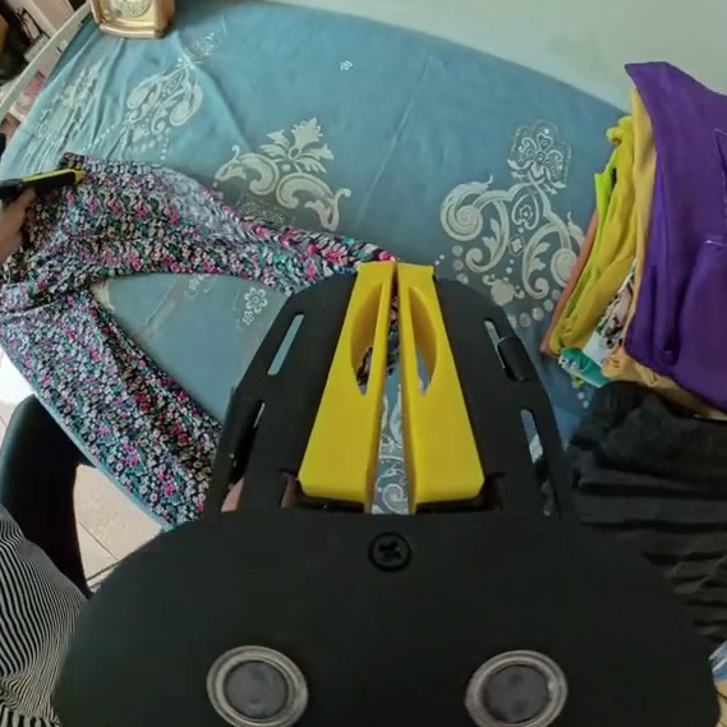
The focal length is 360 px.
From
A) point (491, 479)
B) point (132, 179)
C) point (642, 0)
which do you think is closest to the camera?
point (491, 479)

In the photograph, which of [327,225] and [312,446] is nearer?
[312,446]

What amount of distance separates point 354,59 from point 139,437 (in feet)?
2.245

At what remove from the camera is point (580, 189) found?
0.400 meters

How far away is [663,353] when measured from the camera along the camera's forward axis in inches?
7.73

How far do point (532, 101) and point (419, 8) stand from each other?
0.250 meters

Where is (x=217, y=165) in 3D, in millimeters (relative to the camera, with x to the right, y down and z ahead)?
(-237, -298, 481)

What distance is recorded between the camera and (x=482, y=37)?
0.394 meters

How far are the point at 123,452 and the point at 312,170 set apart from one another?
1.673ft

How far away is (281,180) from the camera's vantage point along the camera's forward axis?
18.24 inches

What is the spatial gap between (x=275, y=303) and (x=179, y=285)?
161 mm

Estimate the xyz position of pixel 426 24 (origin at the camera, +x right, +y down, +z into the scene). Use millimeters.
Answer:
(98, -555, 413)

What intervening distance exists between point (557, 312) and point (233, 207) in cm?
46.8

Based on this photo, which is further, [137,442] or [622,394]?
[137,442]

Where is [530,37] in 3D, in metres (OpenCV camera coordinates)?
(0.253, -0.478, 0.351)

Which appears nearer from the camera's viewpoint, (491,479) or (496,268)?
(491,479)

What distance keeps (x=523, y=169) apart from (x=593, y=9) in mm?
262

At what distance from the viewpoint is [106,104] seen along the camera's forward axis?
1.758 ft

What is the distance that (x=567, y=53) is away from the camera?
0.344 meters

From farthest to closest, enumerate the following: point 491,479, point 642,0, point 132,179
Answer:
point 132,179
point 642,0
point 491,479

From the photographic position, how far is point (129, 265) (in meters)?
0.495

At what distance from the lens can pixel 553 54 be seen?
1.178 feet

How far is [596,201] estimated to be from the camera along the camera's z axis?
39.7 cm
